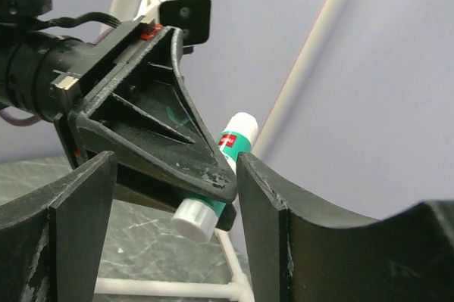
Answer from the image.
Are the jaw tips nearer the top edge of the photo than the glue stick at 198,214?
Yes.
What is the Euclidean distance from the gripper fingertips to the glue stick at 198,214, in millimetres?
26 mm.
